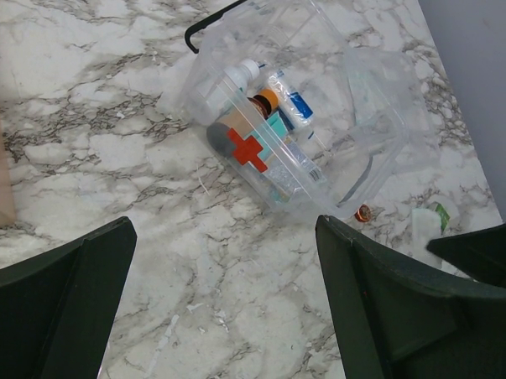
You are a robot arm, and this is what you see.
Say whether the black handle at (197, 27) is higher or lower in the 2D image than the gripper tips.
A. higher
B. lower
A. higher
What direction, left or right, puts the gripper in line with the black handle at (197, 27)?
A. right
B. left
B. left
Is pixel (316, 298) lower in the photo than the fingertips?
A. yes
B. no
A. yes
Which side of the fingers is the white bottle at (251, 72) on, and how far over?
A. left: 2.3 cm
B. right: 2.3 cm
B. right: 2.3 cm
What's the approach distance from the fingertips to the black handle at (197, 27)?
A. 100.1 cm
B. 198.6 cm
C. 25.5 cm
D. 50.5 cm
C. 25.5 cm
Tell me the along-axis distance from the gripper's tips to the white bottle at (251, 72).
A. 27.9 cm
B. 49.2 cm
A. 27.9 cm
